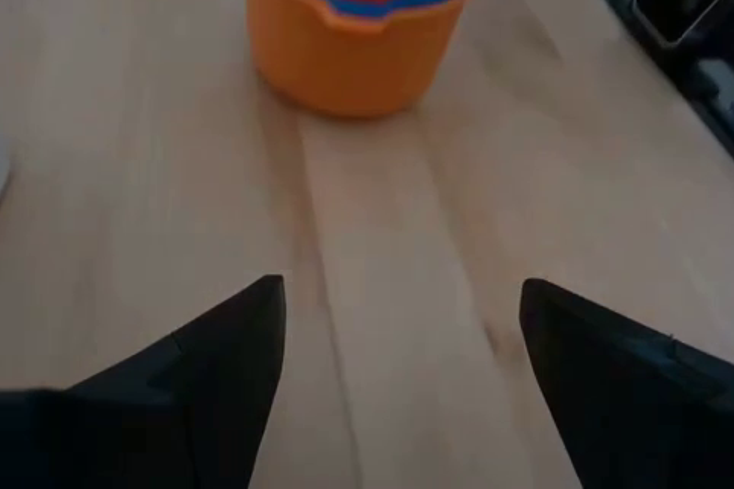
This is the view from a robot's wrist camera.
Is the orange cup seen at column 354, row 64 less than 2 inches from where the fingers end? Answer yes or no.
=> no
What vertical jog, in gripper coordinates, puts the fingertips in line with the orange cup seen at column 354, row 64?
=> 1.9 inches up
